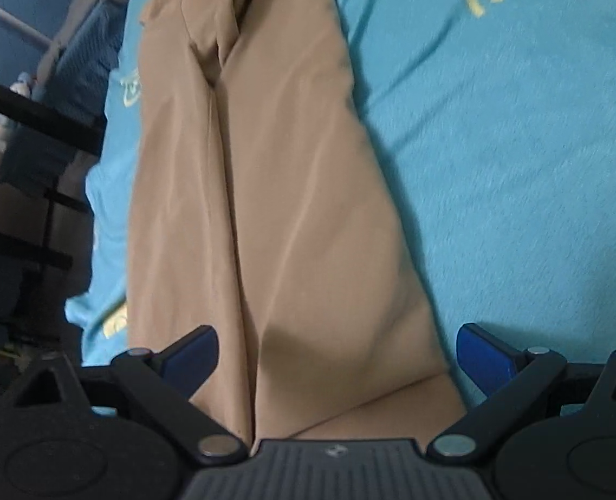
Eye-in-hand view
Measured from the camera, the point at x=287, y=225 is 8.5 in away.
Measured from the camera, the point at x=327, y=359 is 6.9 in away.
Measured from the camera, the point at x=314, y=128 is 8.7 in away.
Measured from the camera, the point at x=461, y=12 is 7.6 in away.
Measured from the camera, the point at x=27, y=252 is 51.6 in away.
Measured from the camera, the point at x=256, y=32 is 11.6 in away.
